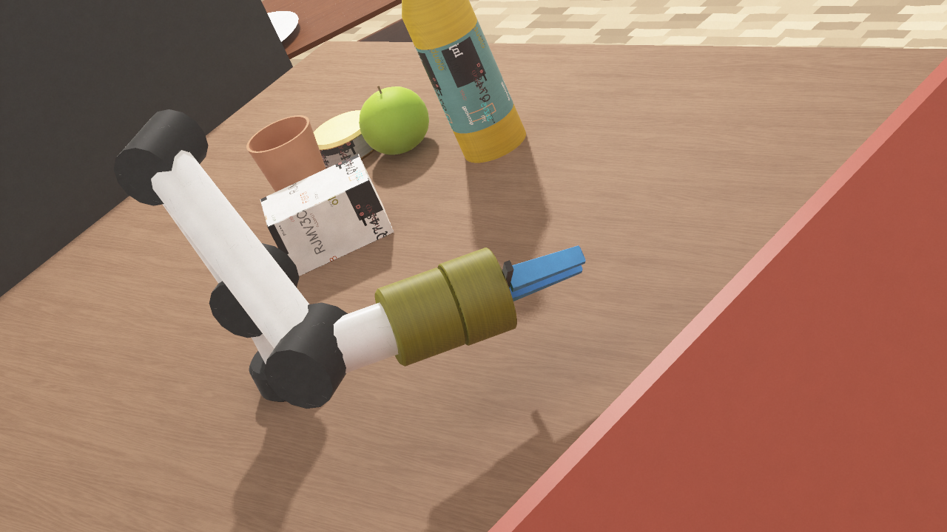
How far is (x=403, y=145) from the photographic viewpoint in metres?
2.444

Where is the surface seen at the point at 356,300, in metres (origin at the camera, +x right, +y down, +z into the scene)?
(-0.124, 0.036, 2.202)

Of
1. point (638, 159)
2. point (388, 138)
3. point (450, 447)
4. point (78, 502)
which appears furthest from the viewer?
point (388, 138)

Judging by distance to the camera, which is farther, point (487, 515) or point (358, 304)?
point (358, 304)

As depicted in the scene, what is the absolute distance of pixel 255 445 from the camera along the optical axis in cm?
202.5

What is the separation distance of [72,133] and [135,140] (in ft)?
2.727

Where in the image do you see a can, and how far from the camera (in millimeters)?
(342, 139), 2490 millimeters

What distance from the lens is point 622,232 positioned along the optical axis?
2.101m

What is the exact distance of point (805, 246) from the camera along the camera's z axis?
67.37 inches

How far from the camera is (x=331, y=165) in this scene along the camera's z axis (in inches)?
98.70

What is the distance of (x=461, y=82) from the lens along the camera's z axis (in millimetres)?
2316

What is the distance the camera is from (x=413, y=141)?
244.7 centimetres

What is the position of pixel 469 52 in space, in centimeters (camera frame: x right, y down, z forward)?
(-0.4, -23.6, 230.5)

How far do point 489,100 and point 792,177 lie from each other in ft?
1.361

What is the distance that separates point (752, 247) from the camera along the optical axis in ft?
6.487

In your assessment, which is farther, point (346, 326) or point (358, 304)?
point (358, 304)

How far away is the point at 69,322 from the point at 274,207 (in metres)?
0.311

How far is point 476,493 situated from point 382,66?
1.044 meters
